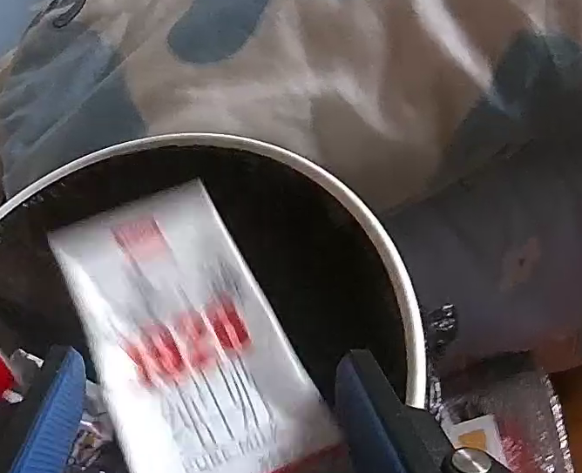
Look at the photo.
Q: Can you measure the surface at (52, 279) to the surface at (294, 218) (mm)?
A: 114 millimetres.
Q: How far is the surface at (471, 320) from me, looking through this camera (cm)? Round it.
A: 43 centimetres.
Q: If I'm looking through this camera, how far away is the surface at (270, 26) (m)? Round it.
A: 0.23 metres.
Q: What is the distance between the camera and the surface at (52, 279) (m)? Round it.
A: 0.22 metres.
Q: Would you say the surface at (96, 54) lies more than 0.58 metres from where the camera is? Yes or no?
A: No.
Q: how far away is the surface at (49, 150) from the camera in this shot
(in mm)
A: 258 millimetres.
